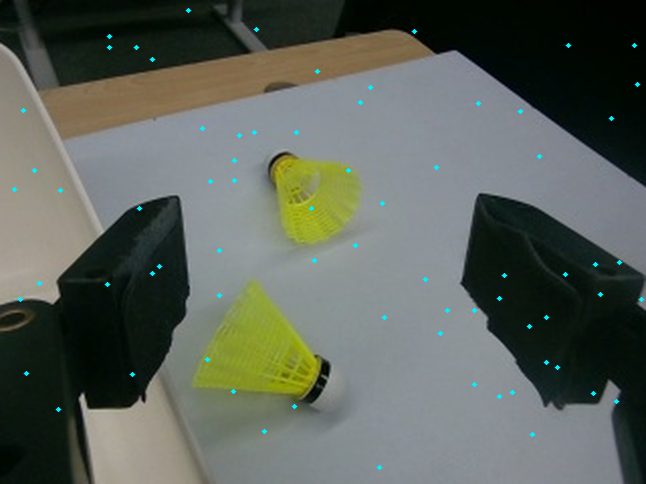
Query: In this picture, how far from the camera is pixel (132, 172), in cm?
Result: Relative to the camera, pixel (132, 172) sits at a depth of 33.4 centimeters.
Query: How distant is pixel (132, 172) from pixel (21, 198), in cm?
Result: Taking depth into account, pixel (21, 198) and pixel (132, 172) are 12.0 centimeters apart.
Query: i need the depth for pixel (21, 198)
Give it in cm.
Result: Pixel (21, 198) sits 21.9 centimeters from the camera.
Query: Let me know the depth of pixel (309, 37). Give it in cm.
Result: Relative to the camera, pixel (309, 37) sits at a depth of 187.8 centimeters.
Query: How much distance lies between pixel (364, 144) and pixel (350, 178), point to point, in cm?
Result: The distance from pixel (364, 144) to pixel (350, 178) is 11.8 centimeters.
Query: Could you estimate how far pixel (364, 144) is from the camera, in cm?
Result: The camera is separated from pixel (364, 144) by 41.9 centimeters.
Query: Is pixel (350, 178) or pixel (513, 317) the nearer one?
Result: Of pixel (513, 317) and pixel (350, 178), the one nearer the lens is pixel (513, 317).
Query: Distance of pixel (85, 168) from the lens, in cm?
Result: Pixel (85, 168) appears at a camera distance of 32.6 centimeters.
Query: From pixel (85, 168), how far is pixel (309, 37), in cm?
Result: The direct distance between pixel (85, 168) and pixel (309, 37) works out to 176.2 centimeters.
